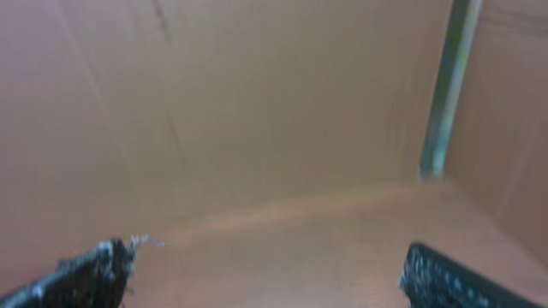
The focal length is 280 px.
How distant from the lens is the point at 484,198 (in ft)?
2.293

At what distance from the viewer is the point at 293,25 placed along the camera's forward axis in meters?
0.605

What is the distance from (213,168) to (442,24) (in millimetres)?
659

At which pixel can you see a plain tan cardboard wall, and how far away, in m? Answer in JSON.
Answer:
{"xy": [256, 111], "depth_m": 0.691}

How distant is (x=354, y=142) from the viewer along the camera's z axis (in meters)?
0.763

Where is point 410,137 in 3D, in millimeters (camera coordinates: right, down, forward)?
(390, -43, 775)

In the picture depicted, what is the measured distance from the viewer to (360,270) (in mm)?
625

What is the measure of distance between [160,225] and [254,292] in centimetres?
37.1

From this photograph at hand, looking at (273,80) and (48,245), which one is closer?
(273,80)

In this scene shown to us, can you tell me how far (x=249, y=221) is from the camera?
81.2 centimetres

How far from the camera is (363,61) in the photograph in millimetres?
658

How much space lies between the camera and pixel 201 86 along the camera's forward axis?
0.648m

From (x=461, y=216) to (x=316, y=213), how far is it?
372mm

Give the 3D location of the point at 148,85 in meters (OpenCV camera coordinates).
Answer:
(-0.281, -0.155, 0.633)

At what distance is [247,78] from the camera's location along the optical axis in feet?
2.135

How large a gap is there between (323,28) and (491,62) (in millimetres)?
377

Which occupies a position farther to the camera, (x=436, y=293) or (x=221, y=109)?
(x=221, y=109)

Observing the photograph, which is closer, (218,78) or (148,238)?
(218,78)
